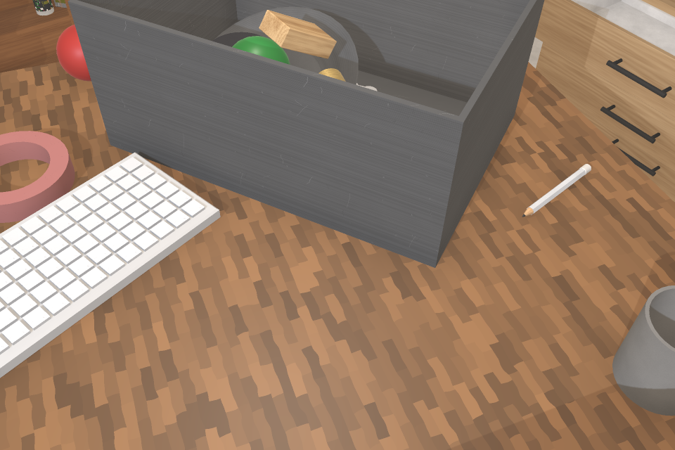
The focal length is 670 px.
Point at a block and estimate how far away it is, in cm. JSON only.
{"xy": [297, 34], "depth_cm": 65.5}
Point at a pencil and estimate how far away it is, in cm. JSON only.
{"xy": [557, 190], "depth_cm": 68.5}
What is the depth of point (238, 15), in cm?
86.7
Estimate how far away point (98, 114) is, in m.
0.771
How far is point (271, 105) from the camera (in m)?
0.579
